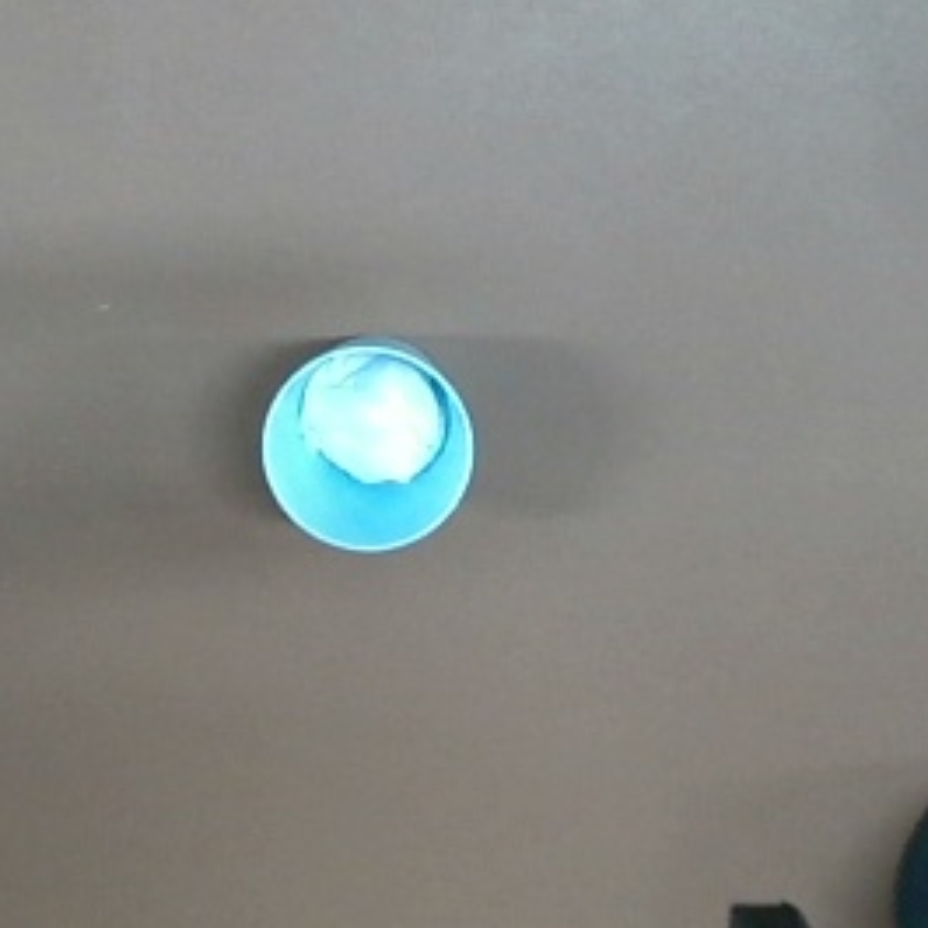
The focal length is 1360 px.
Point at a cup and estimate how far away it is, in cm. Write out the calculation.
Location: (365, 435)
Opposite edges: (321, 354), (415, 542)
Size in the image = √((415 - 321)² + (542 - 354)²) = 210 px
True size ≈ 8.4 cm
Distance = focal length · true size / size in the image = 1360 · 8.4 / 210 = 54.4 cm
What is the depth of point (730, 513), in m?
0.580
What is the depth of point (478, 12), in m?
0.531
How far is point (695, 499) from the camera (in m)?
0.579
